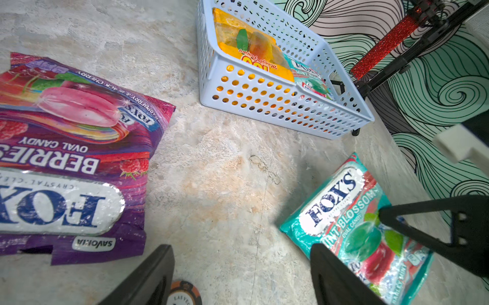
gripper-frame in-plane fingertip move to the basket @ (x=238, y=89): Left 0.4 centimeters and up 5.8 centimeters
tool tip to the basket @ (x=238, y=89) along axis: 17.7 centimeters
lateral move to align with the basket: Left 0.4 centimeters
